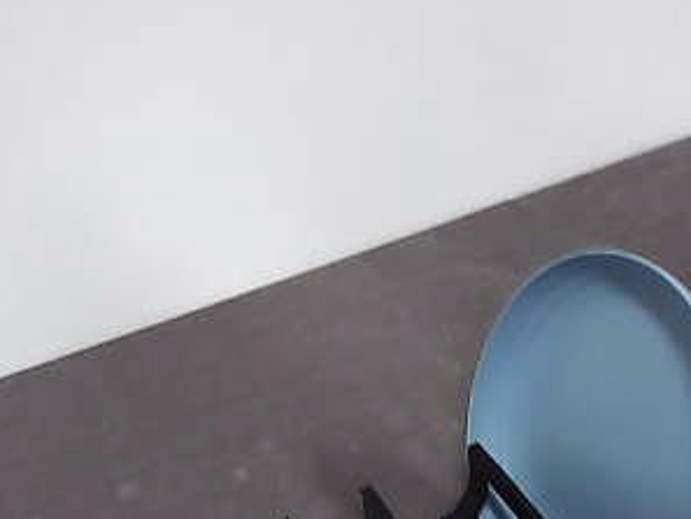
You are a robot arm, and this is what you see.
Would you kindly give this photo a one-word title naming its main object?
Plate
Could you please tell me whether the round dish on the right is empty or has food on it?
It looks empty
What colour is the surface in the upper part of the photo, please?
The surface in the upper part of the photo is white.
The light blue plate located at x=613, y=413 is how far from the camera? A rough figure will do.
About 22 inches from the camera.
